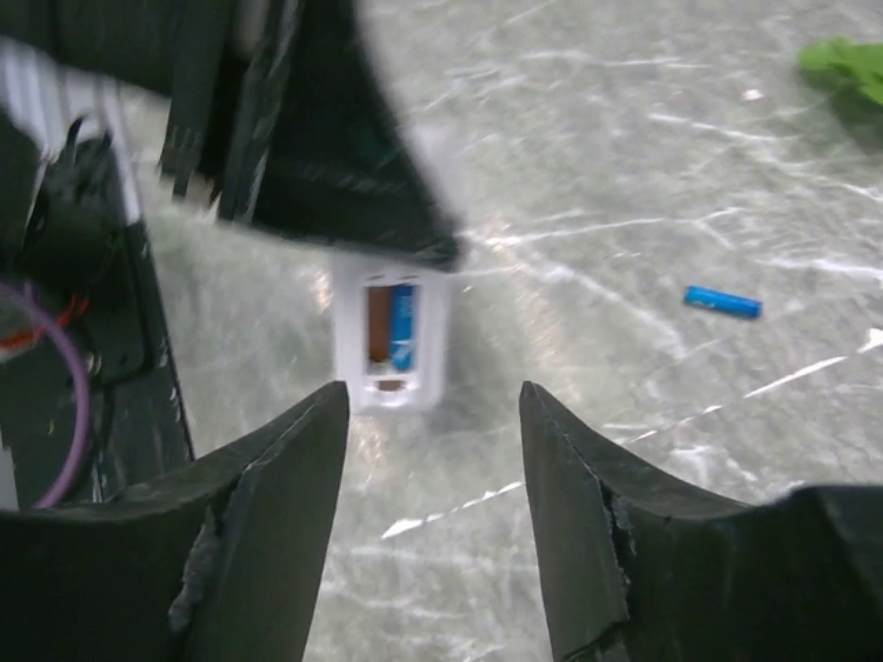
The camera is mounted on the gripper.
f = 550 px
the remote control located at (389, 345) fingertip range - 8.9 cm
